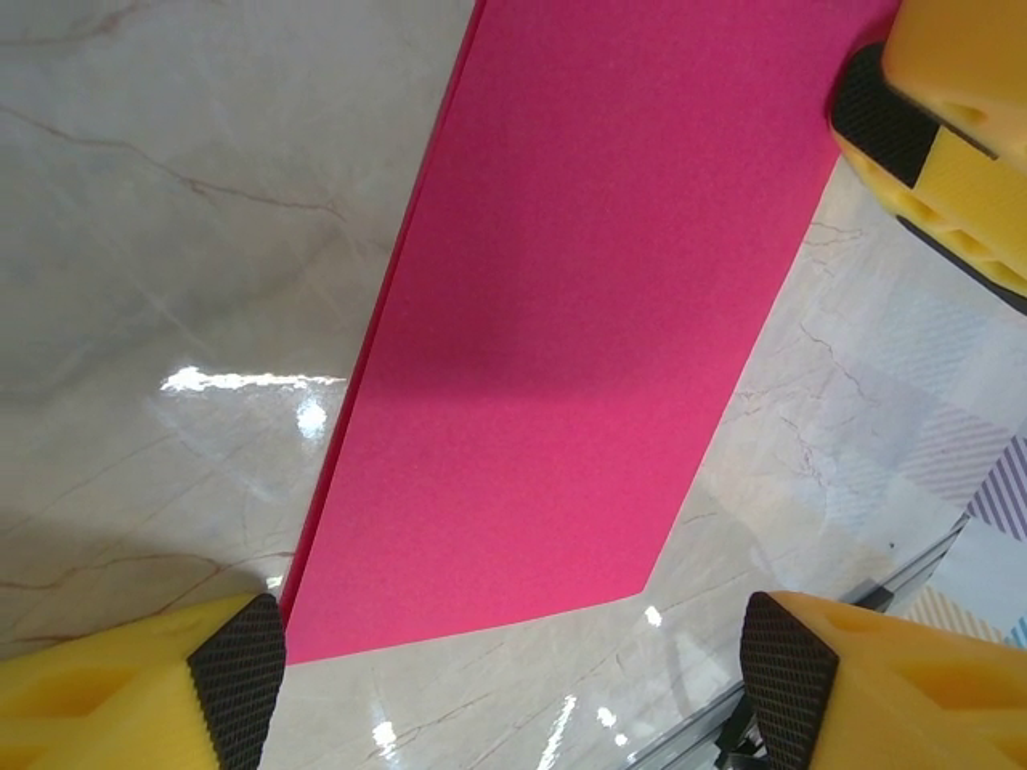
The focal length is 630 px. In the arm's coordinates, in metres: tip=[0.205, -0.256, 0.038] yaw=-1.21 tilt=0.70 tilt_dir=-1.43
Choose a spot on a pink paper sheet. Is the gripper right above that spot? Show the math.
Pink paper sheet: at (629, 161)
Spot straight below the gripper: (426, 538)
Gap right in the image ≈ 0.040 m
Gap up in the image ≈ 0.056 m
Image right, in the arm's axes = (cos(yaw), sin(yaw)) = (cos(-1.21), sin(-1.21)) = (0.353, -0.936)
Image up, in the arm's axes = (-sin(yaw), cos(yaw)) = (0.936, 0.353)
Move = gap right × image right + gap up × image up = 0.040 × (0.353, -0.936) + 0.056 × (0.936, 0.353) = (0.067, -0.018) m
Goal = tip + move = (0.205, -0.256) + (0.067, -0.018) = (0.272, -0.274) m
Length of the move = √(0.067² + (-0.018)²) = 0.069 m
Lined up (within 0.02 m)? 0.069 ≥ 0.02, so no
